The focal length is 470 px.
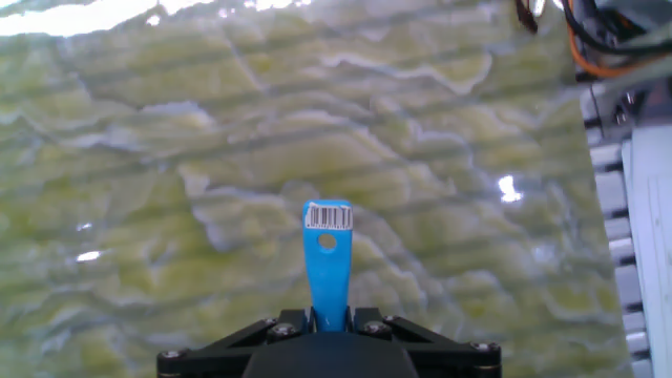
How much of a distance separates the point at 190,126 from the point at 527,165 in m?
0.282

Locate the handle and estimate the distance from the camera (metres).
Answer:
[328,261], 0.156 metres

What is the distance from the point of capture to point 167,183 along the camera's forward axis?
0.396 metres

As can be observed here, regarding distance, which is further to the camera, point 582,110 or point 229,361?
point 582,110

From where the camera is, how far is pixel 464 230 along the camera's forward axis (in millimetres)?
396

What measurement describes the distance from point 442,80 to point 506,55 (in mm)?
57

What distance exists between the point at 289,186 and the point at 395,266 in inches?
4.36

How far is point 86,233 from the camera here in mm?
396

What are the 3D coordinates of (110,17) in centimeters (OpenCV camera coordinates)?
(-19.0, -13.9, 39.6)

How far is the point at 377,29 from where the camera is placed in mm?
396

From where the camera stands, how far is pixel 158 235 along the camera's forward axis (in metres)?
0.396

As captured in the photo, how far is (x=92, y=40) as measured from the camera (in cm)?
39.6

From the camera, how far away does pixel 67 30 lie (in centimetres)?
39.6

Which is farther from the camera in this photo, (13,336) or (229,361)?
(13,336)

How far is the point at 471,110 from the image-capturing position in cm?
39.6

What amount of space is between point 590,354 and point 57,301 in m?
0.445

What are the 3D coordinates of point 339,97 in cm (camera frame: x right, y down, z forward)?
(0.0, -7.3, 39.6)
